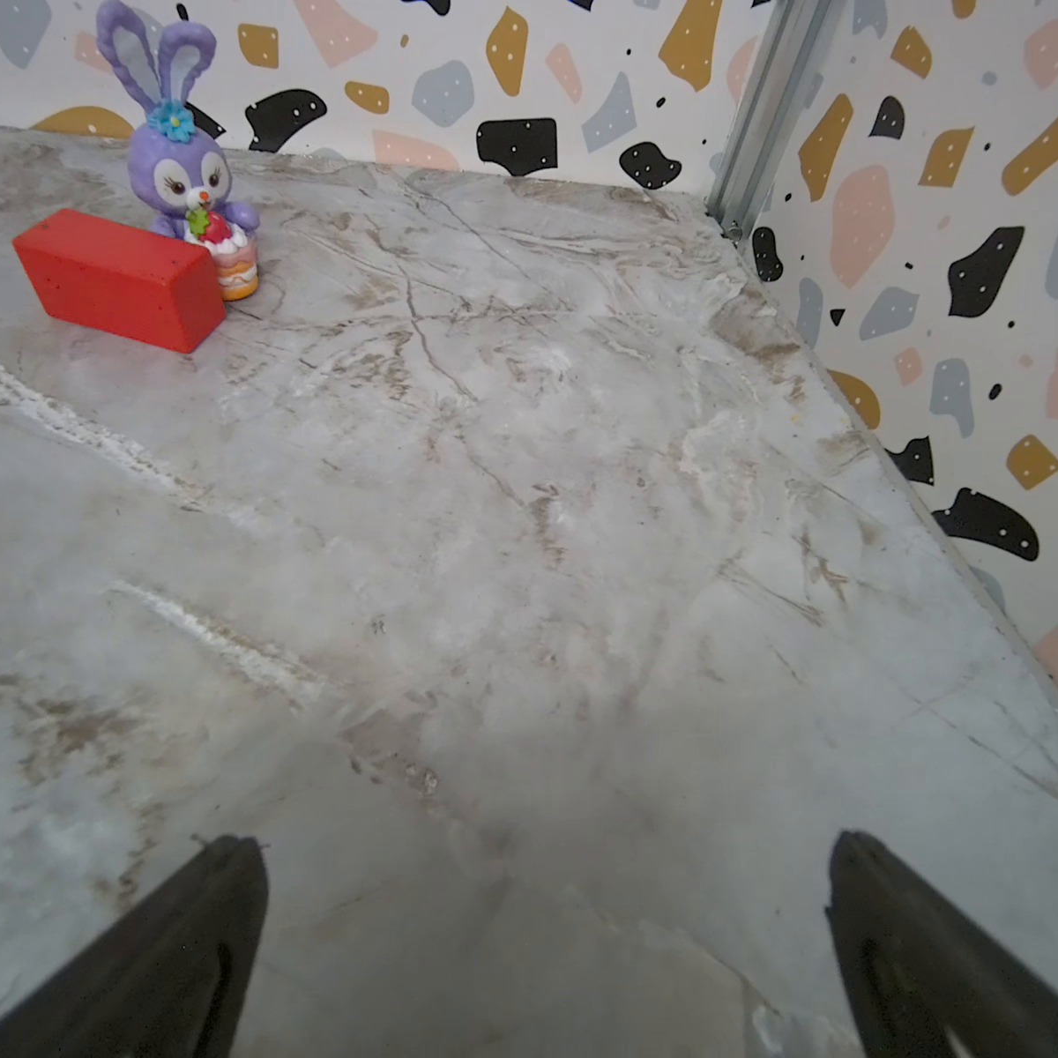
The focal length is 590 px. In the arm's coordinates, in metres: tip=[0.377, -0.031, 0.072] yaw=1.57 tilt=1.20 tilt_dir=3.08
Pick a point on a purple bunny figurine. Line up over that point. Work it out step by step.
Purple bunny figurine: at (181, 166)
Spot straight below the gripper: (510, 939)
Gap right in the picture ~ -0.146 m
Gap up in the picture ~ 0.222 m
Picture right, in the arm's axes = (cos(yaw), sin(yaw)) = (cos(1.57), sin(1.57)) = (0.001, 1.000)
Picture up, in the arm's axes = (-sin(yaw), cos(yaw)) = (-1.000, 0.001)
Move = gap right * picture right + gap up * picture up = -0.146 * (0.001, 1.000) + 0.222 * (-1.000, 0.001) = (-0.222, -0.146) m
New position = tip + move = (0.377, -0.031) + (-0.222, -0.146) = (0.155, -0.177) m
Length of the move = sqrt((-0.222)**2 + (-0.146)**2) = 0.266 m
Lined up before the move (within 0.02 m)? 0.266 >= 0.02, so no
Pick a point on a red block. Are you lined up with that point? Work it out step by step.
Red block: at (120, 279)
Spot straight below the gripper: (510, 939)
Gap right in the picture ~ -0.155 m
Gap up in the picture ~ 0.177 m
Picture right, in the arm's axes = (cos(yaw), sin(yaw)) = (cos(1.57), sin(1.57)) = (0.001, 1.000)
Picture up, in the arm's axes = (-sin(yaw), cos(yaw)) = (-1.000, 0.001)
Move = gap right * picture right + gap up * picture up = -0.155 * (0.001, 1.000) + 0.177 * (-1.000, 0.001) = (-0.177, -0.155) m
New position = tip + move = (0.377, -0.031) + (-0.177, -0.155) = (0.200, -0.186) m
Length of the move = sqrt((-0.177)**2 + (-0.155)**2) = 0.235 m
Lined up (within 0.02 m)? 0.235 >= 0.02, so no
